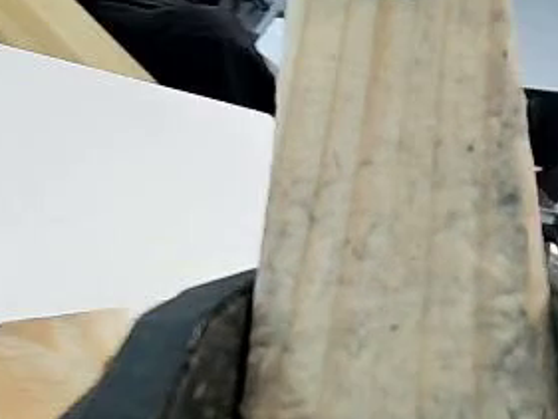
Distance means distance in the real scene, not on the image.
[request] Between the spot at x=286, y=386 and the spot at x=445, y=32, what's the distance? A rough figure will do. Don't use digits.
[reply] Six centimetres
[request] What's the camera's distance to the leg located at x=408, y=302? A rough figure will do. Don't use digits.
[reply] Eight centimetres
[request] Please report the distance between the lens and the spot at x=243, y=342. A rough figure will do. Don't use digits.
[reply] Eight centimetres
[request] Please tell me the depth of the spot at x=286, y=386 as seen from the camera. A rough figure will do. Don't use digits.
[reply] Eight centimetres
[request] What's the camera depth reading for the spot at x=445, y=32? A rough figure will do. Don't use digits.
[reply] Nine centimetres
